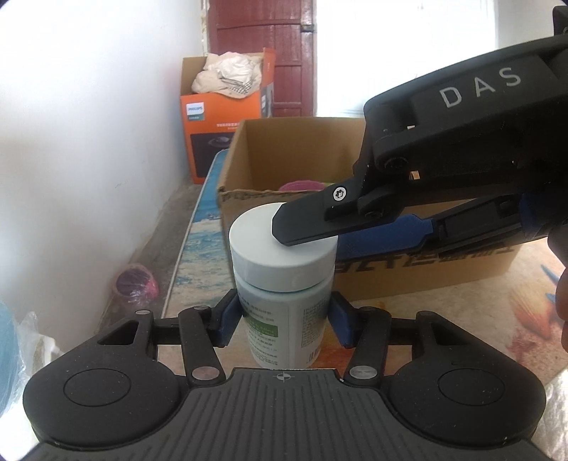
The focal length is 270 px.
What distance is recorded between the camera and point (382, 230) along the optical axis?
123mm

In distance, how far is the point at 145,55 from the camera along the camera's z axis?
846 millimetres

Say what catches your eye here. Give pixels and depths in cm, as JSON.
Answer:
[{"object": "white cap", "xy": [266, 256], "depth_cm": 10.0}]

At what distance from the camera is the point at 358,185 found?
0.078 meters

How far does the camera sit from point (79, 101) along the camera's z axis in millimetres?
543

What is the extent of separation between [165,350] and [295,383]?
6.44 inches

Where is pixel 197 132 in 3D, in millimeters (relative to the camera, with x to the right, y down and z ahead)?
(-442, -519, 1227)

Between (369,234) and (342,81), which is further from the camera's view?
(342,81)

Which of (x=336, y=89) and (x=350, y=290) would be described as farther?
(x=336, y=89)

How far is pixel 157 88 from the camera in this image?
3.319 feet

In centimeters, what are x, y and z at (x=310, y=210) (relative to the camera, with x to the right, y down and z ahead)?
(0.9, -0.9, 9.8)

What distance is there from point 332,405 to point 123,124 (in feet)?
3.539

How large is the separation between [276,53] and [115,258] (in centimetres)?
168.0

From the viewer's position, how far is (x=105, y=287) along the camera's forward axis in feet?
2.448

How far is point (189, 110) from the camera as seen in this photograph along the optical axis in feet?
3.793

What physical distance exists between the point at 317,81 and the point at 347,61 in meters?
0.274

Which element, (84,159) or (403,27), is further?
(403,27)

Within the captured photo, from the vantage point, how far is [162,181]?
118.1 cm
